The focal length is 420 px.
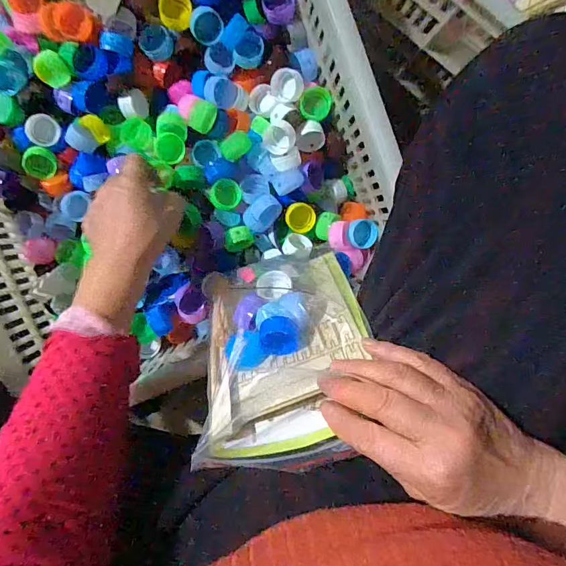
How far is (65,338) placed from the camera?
0.974 ft

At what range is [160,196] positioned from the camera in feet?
1.291

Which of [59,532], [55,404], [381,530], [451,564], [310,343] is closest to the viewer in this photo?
[451,564]

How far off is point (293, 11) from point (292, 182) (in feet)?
0.547

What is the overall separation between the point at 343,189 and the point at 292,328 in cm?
21.8

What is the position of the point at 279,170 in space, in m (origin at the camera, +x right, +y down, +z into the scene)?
(-0.004, -0.119, 0.439)

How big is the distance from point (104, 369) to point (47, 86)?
31.5 centimetres

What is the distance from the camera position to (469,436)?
237mm

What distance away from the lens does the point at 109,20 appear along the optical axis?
0.403 m

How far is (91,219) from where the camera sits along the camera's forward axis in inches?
14.94

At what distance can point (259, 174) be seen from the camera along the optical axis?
0.452 metres

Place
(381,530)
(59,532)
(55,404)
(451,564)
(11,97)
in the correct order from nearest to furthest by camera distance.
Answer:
(451,564)
(381,530)
(59,532)
(55,404)
(11,97)

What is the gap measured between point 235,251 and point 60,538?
0.301 meters

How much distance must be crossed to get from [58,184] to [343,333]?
35.7 centimetres

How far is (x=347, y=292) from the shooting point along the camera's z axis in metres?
0.383

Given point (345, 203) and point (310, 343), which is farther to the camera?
point (345, 203)

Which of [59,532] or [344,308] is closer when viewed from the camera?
[59,532]

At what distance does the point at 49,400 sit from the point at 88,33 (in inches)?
14.08

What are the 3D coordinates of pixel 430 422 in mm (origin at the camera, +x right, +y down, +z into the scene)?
(85, 81, 245)

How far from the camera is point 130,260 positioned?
348 mm

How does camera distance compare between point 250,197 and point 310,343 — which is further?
point 250,197

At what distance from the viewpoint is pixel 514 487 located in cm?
24.9

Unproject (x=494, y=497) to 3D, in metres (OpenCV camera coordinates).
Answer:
(0.119, 0.121, 0.241)
